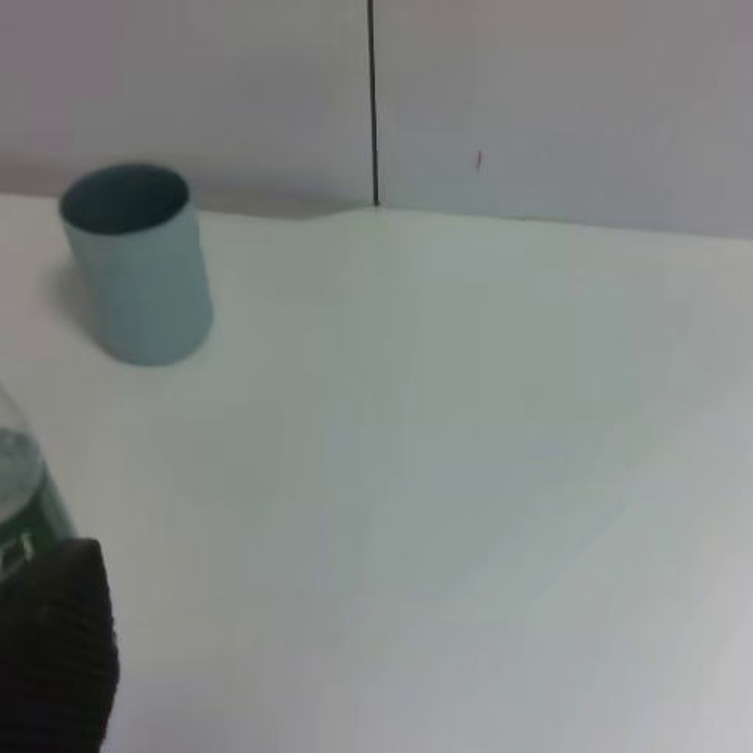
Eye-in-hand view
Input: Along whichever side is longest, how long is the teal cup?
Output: I'd put the teal cup at 11.7cm.
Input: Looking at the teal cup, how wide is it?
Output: Roughly 6.4cm.
